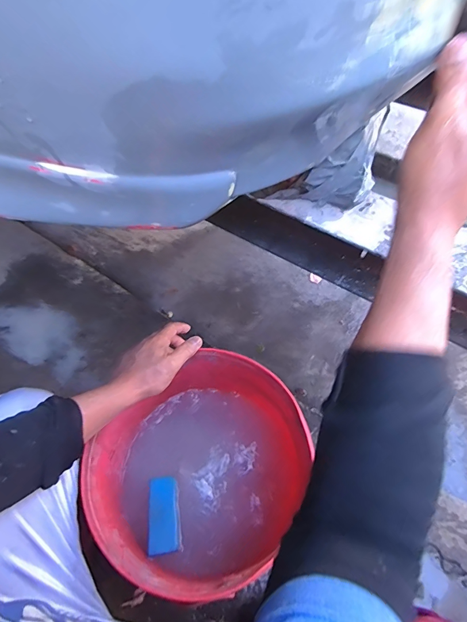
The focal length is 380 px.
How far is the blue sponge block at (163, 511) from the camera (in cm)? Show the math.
Edge pixels: (164, 476), (163, 555)
Physical span: about 12.0 cm
Span in the image = sqrt((164 - 163)^2 + (555 - 476)^2) = 79 px
Depth = focal length * physical span / span in the image = 380 * 12.0 / 79 = 57.7 cm
